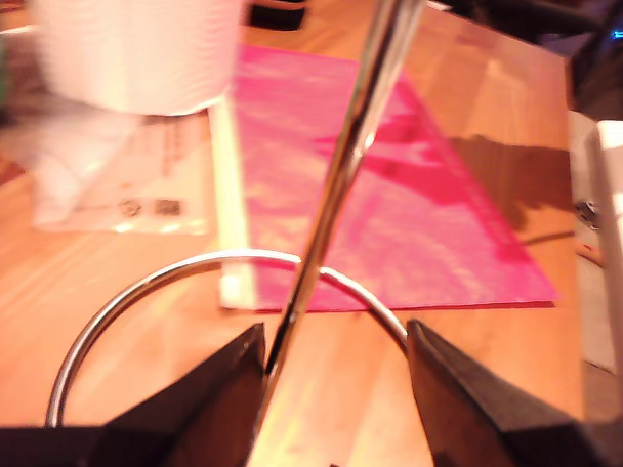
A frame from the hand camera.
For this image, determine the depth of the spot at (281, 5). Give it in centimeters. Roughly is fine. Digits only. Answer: 41
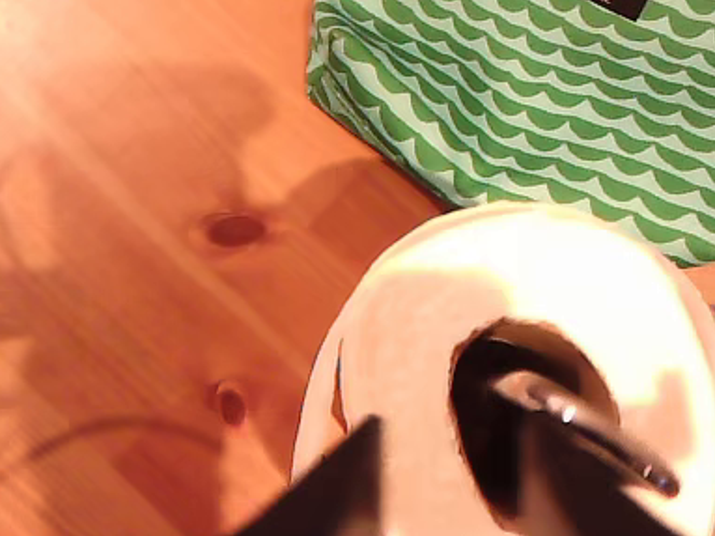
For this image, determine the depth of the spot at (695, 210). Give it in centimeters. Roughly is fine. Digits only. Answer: 36
